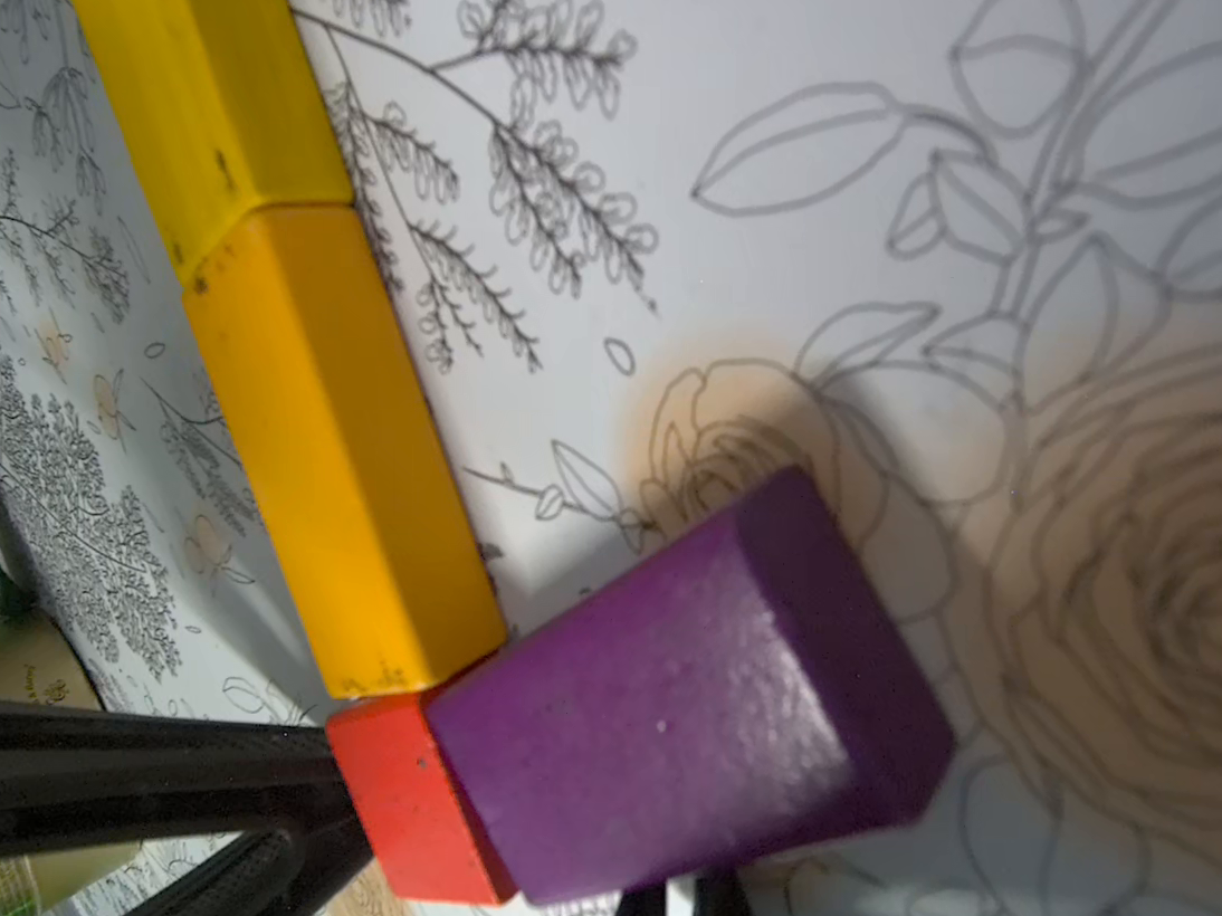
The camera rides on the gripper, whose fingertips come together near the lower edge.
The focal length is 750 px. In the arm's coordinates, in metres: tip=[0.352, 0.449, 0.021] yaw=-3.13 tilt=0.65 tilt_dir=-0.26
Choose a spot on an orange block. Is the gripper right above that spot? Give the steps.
Orange block: pixel (435, 851)
Spot straight below the gripper: (690, 889)
Offset right in the picture ≈ -0.032 m
Offset up in the picture ≈ -0.001 m
Picture right, in the arm's axes = (cos(yaw), sin(yaw)) = (cos(-3.13), sin(-3.13)) = (-1.000, -0.012)
Picture up, in the arm's axes = (-sin(yaw), cos(yaw)) = (0.012, -1.000)
Move = offset right × picture right + offset up × picture up = -0.032 × (-1.000, -0.012) + (-0.001) × (0.012, -1.000) = (0.032, 0.001) m
New position = tip + move = (0.352, 0.449) + (0.032, 0.001) = (0.384, 0.450) m
Distance to move = √(0.032² + 0.001²) = 0.032 m
Lined up (within 0.02 m)? 0.032 ≥ 0.02, so no
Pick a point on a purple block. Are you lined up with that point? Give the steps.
Purple block: pixel (710, 721)
Spot straight below the gripper: (690, 889)
Offset right in the picture ≈ 0.012 m
Offset up in the picture ≈ 0.036 m
Picture right, in the arm's axes = (cos(yaw), sin(yaw)) = (cos(-3.13), sin(-3.13)) = (-1.000, -0.012)
Picture up, in the arm's axes = (-sin(yaw), cos(yaw)) = (0.012, -1.000)
Move = offset right × picture right + offset up × picture up = 0.012 × (-1.000, -0.012) + 0.036 × (0.012, -1.000) = (-0.012, -0.036) m
New position = tip + move = (0.352, 0.449) + (-0.012, -0.036) = (0.340, 0.413) m
Distance to move = √((-0.012)² + (-0.036)²) = 0.038 m
Lined up (within 0.02 m)? 0.038 ≥ 0.02, so no
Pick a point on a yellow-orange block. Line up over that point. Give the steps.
Yellow-orange block: pixel (286, 297)
Spot straight below the gripper: (690, 889)
Offset right in the picture ≈ -0.051 m
Offset up in the picture ≈ 0.069 m
Picture right, in the arm's axes = (cos(yaw), sin(yaw)) = (cos(-3.13), sin(-3.13)) = (-1.000, -0.012)
Picture up, in the arm's axes = (-sin(yaw), cos(yaw)) = (0.012, -1.000)
Move = offset right × picture right + offset up × picture up = -0.051 × (-1.000, -0.012) + 0.069 × (0.012, -1.000) = (0.052, -0.068) m
New position = tip + move = (0.352, 0.449) + (0.052, -0.068) = (0.404, 0.381) m
Distance to move = √(0.052² + (-0.068)²) = 0.086 m
Already lined up (within 0.02 m)? 0.086 ≥ 0.02, so no
